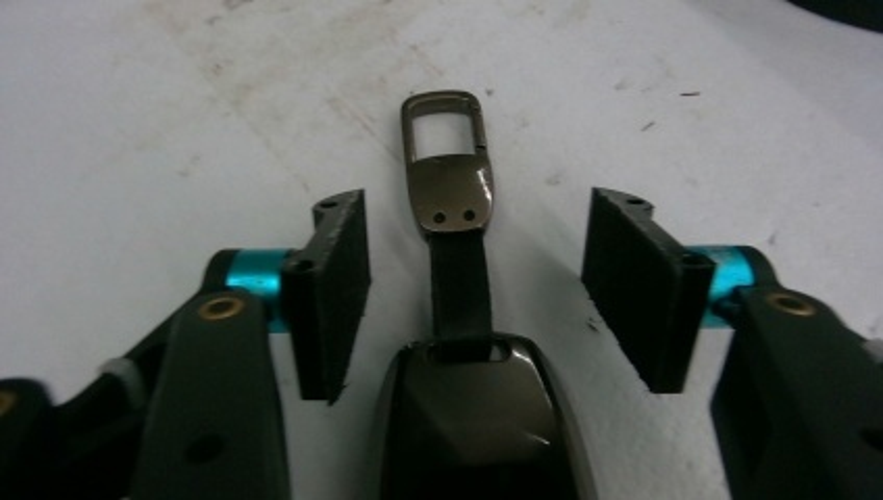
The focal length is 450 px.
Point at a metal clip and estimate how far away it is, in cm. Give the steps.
Pixel: (448, 178)
Edges: (407, 166), (488, 157)
Span in the image = √((488 − 407)² + (166 − 157)²) = 81 px
Actual span ≈ 1.9 cm
Distance = focal length × actual span / span in the image = 450 × 1.9 / 81 = 10.6 cm
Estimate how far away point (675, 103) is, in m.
0.126
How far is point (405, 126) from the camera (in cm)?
11.6
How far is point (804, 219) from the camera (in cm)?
11.3
